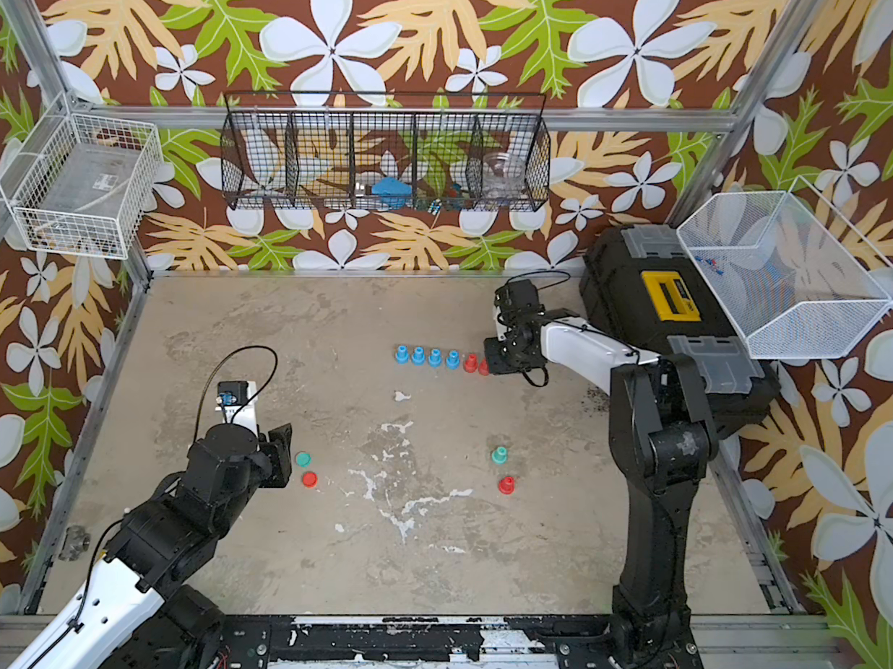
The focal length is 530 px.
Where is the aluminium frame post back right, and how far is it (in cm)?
(754, 101), 91.1 cm
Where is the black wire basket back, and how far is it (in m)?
(304, 152), 1.002 m
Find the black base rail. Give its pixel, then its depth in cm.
(569, 646), 75.7 cm
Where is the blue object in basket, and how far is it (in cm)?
(391, 191), 96.4 cm
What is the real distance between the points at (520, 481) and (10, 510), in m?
0.83
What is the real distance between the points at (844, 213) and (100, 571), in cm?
102.8
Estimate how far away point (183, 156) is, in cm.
103.0
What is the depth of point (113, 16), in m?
0.83
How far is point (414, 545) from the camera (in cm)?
85.5
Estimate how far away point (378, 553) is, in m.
0.84
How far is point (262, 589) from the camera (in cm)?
81.6
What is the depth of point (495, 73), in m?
0.90
